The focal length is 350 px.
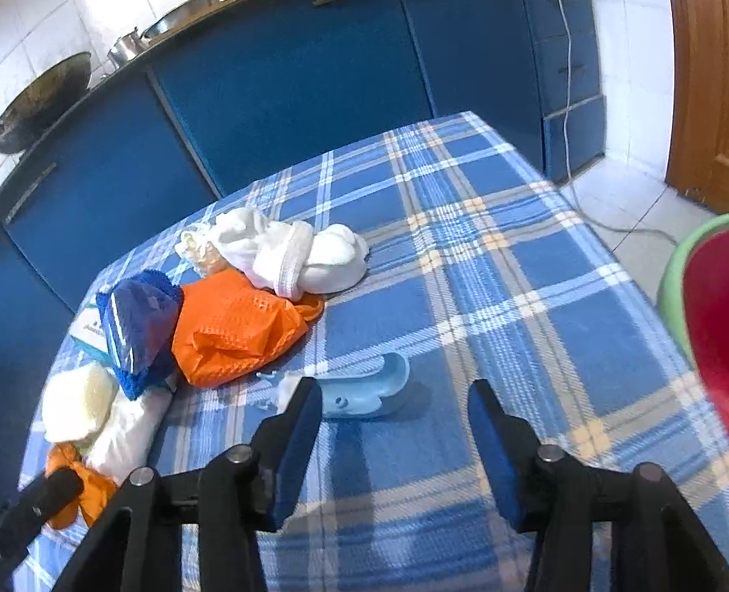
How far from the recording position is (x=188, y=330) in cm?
17.3

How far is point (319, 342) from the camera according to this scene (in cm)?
17.9

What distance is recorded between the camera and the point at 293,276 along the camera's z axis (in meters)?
0.177

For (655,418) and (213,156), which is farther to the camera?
(213,156)

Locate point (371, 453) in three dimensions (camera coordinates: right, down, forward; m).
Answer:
(0.002, 0.062, 0.129)

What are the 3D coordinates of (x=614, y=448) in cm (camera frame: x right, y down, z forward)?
(8.7, 5.5, 9.1)

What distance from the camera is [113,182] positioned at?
0.454m

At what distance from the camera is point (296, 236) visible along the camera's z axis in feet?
0.617

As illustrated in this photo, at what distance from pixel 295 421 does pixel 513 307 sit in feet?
0.352

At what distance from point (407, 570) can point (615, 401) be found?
0.097m

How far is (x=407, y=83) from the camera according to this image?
60.9 cm

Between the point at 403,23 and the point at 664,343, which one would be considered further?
the point at 403,23

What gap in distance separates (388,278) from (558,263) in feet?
0.300

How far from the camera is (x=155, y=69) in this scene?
392mm

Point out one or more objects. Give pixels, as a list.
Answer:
- orange mesh bag (238, 326)
- cable (569, 62)

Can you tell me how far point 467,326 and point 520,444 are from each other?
79 mm

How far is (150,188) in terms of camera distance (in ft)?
1.630

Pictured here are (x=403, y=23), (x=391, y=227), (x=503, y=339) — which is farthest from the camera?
(x=403, y=23)
